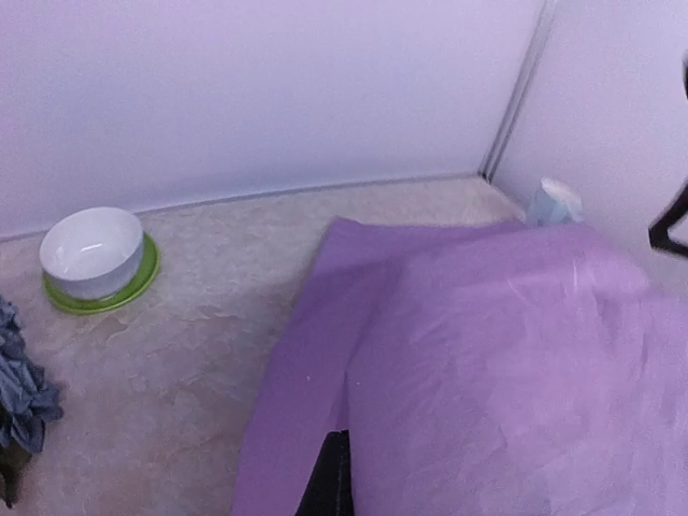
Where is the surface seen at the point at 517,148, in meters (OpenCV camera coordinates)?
(0.409, -0.260, 0.812)

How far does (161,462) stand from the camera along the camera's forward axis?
0.253 meters

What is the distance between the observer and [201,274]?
0.426 m

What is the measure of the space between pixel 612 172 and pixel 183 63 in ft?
2.554

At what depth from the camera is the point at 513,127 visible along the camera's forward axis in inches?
31.51

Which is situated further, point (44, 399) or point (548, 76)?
point (548, 76)

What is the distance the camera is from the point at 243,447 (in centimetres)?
28.0

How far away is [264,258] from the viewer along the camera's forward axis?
47.3cm

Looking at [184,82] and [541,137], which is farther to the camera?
[541,137]

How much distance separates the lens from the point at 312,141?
59.2 centimetres

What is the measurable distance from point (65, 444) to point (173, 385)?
4.70 inches

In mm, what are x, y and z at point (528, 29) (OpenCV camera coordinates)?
(389, -486, 639)

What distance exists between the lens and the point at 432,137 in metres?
0.716

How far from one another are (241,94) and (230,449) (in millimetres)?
440

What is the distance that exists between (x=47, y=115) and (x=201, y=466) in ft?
1.451

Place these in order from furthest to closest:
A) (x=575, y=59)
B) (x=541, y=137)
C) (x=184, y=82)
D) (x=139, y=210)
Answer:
1. (x=541, y=137)
2. (x=575, y=59)
3. (x=139, y=210)
4. (x=184, y=82)

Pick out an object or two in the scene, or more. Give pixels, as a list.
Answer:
- paper (505, 367)

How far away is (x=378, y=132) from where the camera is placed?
64.4cm
